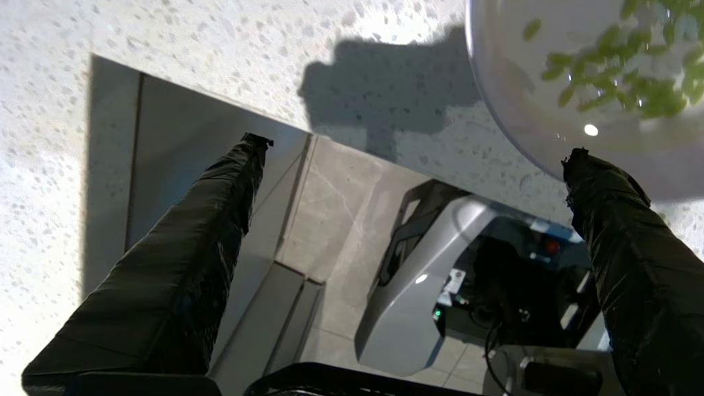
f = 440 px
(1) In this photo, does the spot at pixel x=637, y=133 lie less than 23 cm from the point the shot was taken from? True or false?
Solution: True
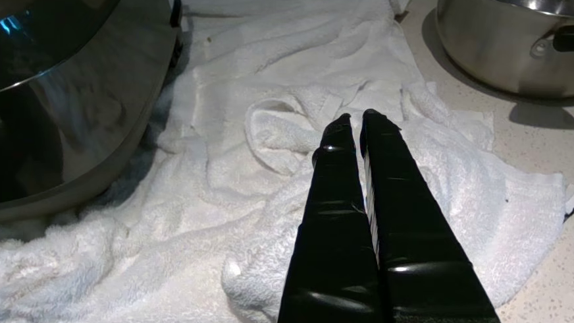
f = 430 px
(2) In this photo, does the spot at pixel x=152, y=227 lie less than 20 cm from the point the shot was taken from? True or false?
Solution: False
